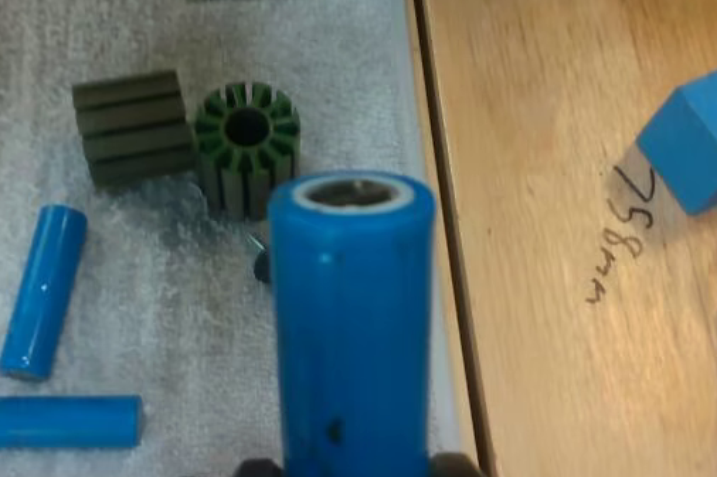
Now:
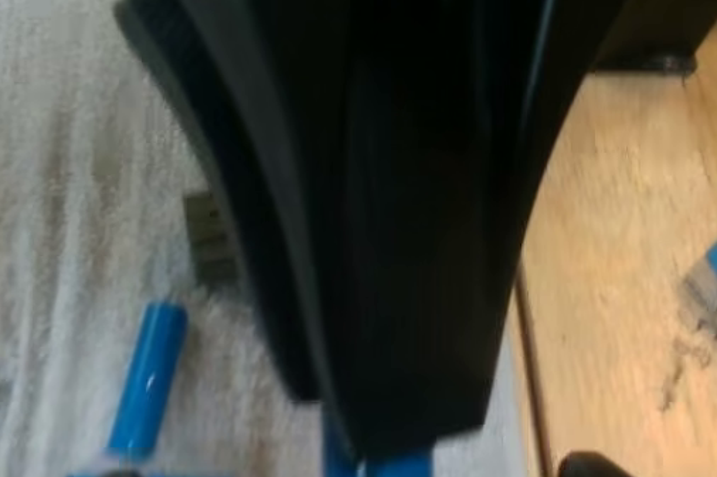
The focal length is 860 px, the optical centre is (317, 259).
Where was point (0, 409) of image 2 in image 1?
out of view
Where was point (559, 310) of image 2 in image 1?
[484, 203]
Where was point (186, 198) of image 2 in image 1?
[76, 88]
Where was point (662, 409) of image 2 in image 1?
[592, 301]
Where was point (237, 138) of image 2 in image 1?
moved
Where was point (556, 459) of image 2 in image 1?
[482, 355]
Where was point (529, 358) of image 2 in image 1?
[454, 254]
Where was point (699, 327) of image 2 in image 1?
[630, 216]
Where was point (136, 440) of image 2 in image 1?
[32, 356]
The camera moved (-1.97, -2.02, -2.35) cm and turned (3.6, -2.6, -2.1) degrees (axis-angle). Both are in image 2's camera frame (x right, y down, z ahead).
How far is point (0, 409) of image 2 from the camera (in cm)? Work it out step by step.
Match in image 1: out of view, so can't triangulate
Depth by eye ≈ 35.0 cm
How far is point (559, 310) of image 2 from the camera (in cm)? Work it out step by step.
Match in image 1: (484, 203)
Lens distortion: small
Corrected for the turn = (484, 203) rotated by (-3.6, 2.6, 2.1) degrees = (526, 264)
Parallax in y = 264 - 310 = -46 px
Pixels from centre = 264 - 259 = 5 px
Depth = (focal length × move down - pixels from centre × move ahead) / parallax = (860 × (-2.02) - 5 × (-2.35)) / (-46) = (-1737.2 - (-11.75)) / (-46) = -1725.45 / (-46) = 37.5 cm
